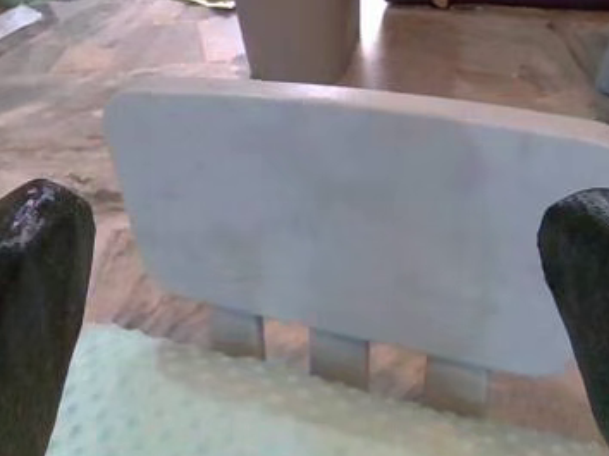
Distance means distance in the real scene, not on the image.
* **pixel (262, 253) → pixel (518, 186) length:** 19.1 cm.
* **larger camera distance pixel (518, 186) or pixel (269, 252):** Pixel (269, 252).
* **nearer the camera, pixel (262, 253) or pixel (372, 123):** Pixel (372, 123).
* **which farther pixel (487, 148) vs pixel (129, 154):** Pixel (129, 154).
